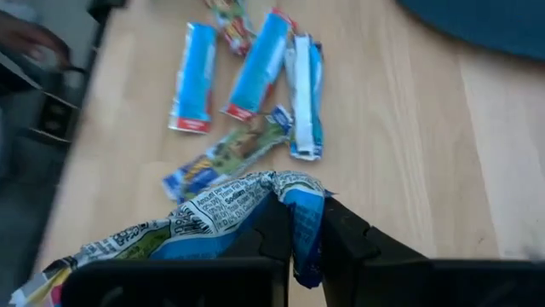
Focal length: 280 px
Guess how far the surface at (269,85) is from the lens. around 0.284 meters
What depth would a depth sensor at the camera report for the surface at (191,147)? around 0.291 meters
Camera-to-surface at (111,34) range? around 0.363 meters
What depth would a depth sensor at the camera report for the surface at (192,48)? around 0.302 meters
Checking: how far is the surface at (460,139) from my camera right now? around 0.252 meters
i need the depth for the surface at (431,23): around 0.283 meters
